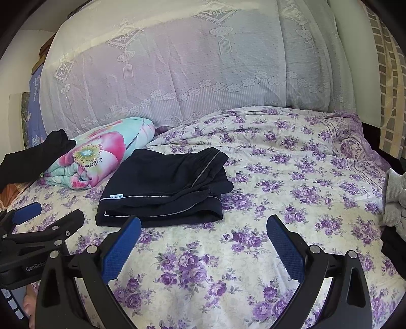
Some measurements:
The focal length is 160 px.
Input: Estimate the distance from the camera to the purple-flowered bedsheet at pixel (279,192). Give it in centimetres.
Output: 29.6
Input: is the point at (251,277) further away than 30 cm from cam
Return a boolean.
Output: false
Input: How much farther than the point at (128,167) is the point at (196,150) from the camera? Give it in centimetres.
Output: 16.7
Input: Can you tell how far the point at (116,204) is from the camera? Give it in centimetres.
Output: 22.8
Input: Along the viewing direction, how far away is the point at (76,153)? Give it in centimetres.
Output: 31.6
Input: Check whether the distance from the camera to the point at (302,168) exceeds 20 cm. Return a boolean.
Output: true
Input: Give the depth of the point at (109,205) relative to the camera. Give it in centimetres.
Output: 22.7
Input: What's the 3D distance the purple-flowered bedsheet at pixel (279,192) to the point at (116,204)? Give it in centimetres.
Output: 31.0
